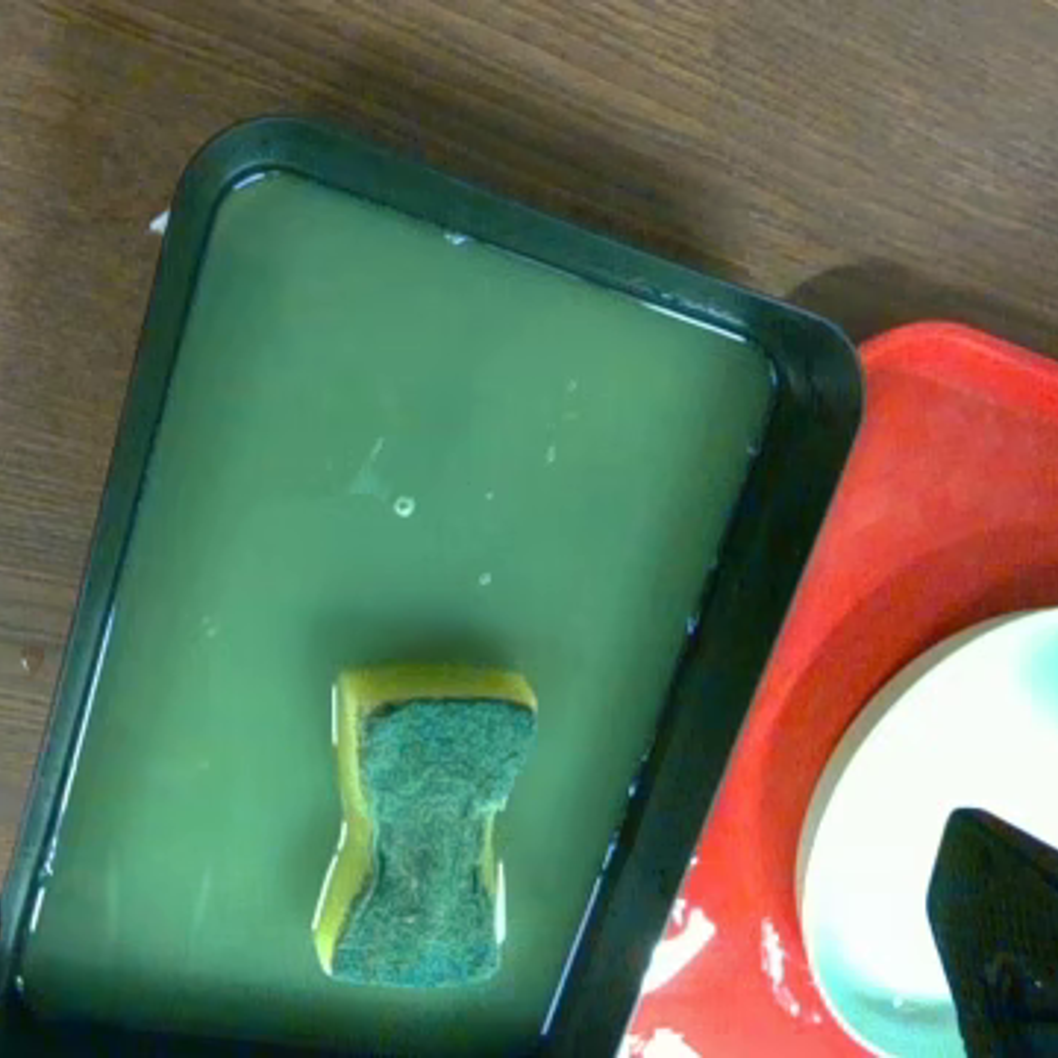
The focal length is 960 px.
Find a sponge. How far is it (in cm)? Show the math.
Position in the image: (439, 721)
Edges: (412, 987), (437, 668)
Apparent size = √((437 − 412)² + (987 − 668)²) = 320 px
Actual size ≈ 9.6 cm
Distance = focal length × actual size / apparent size = 960 × 9.6 / 320 = 28.8 cm
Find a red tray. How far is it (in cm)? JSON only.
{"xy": [1038, 489], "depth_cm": 33.3}
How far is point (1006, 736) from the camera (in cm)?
34.9
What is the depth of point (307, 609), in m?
0.276
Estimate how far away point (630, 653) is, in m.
0.304
